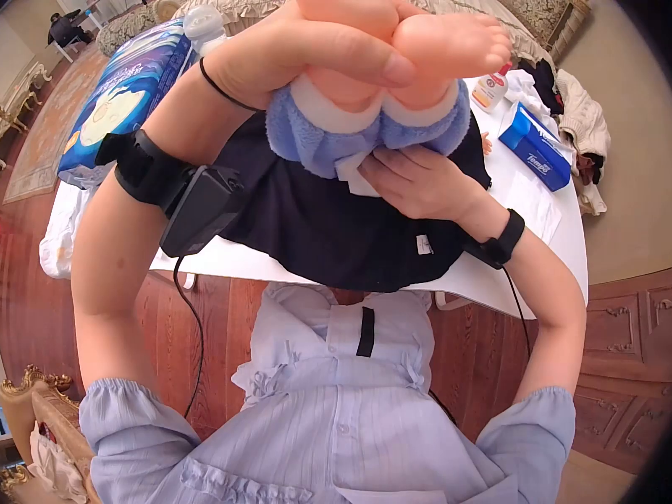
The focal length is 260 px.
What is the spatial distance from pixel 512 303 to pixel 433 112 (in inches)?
13.68

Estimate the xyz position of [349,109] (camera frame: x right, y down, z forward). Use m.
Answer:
(0.008, -0.072, 0.116)

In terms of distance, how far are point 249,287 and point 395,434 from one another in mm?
941

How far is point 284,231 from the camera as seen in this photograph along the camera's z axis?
0.314m

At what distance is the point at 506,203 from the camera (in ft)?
1.157

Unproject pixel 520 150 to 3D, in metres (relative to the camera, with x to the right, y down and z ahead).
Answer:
(0.353, -0.189, 0.364)

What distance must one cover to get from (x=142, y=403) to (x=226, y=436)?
0.270ft

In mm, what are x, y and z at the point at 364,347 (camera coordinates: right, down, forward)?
(49, 155, 400)

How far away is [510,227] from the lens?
9.14 inches

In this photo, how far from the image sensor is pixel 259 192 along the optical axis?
32.9cm

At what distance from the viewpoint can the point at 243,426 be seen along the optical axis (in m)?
0.182

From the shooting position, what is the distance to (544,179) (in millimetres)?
366

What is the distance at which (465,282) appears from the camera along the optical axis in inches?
12.97

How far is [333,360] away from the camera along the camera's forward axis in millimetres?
357

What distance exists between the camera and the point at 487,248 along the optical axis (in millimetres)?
261

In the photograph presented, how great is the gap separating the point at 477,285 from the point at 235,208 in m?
0.336
